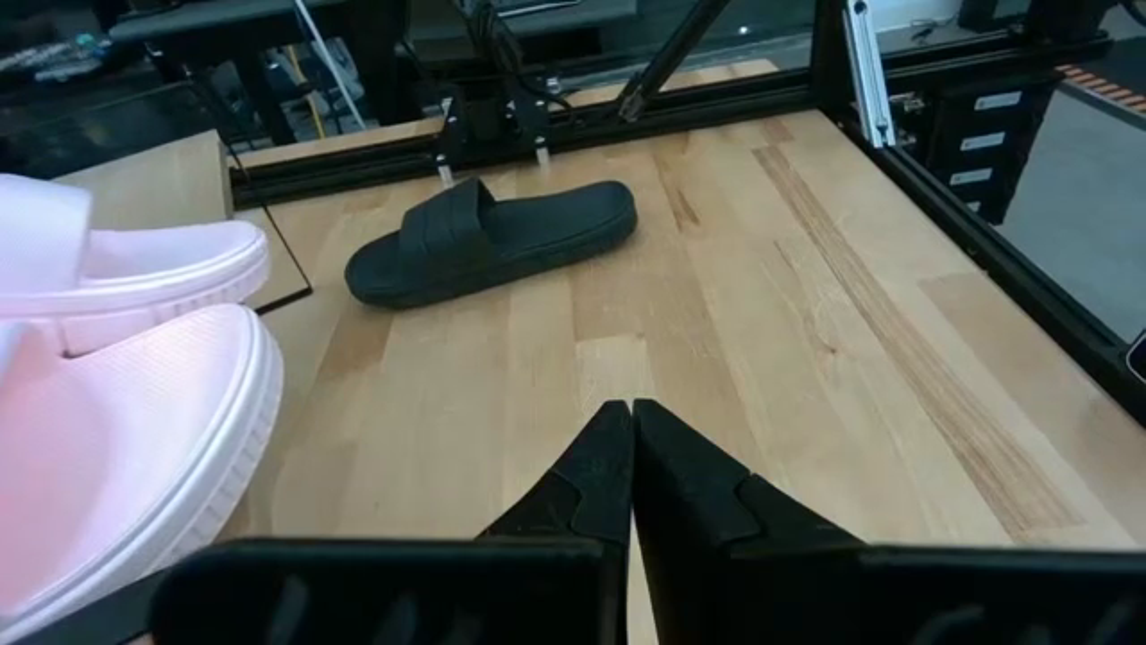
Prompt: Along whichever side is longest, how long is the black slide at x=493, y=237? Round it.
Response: 24cm

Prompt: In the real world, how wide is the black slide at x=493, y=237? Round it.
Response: 9cm

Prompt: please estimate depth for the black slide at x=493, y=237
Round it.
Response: 45cm

